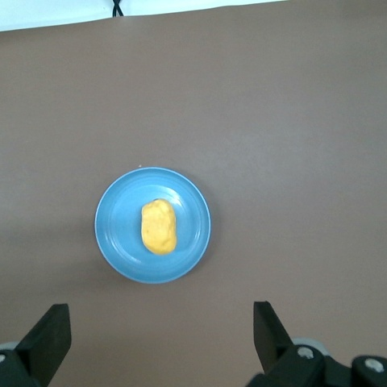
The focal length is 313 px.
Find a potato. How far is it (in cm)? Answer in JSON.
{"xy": [158, 227], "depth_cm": 50.1}
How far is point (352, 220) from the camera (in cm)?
54.3
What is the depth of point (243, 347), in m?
0.549
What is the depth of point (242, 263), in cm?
54.9
